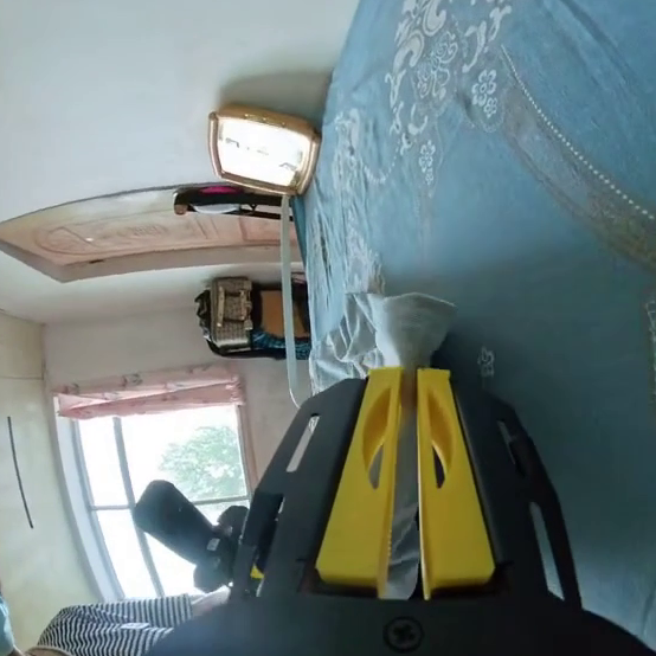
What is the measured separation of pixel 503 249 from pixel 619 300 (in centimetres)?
12.5

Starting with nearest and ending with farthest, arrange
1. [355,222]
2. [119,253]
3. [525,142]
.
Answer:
[525,142]
[355,222]
[119,253]

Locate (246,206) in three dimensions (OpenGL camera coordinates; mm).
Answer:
(-447, 643, -1739)

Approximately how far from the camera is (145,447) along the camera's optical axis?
3724 mm

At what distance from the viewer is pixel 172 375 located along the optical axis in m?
3.724

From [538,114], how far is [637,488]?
276 mm

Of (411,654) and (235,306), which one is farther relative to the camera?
(235,306)

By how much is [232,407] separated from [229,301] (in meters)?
1.448

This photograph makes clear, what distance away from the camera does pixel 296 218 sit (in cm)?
152.0

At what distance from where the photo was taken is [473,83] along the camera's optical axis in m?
0.280

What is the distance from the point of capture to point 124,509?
3588 mm

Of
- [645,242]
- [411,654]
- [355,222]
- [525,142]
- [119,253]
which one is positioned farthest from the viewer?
[119,253]

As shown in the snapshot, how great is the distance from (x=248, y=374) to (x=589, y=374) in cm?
391.2

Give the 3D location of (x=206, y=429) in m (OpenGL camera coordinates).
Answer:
(-1.511, -1.162, -3.847)

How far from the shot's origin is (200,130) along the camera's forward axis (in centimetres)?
118.1

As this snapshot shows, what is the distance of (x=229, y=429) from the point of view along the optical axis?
388.4 centimetres

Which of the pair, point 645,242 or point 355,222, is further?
point 355,222

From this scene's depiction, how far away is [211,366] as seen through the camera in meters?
3.815

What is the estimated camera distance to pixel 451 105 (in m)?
0.323

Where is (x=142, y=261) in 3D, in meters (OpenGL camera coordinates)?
(-1.568, 0.585, -2.635)

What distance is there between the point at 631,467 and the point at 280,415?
155.68 inches

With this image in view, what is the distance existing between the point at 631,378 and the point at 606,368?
19 millimetres
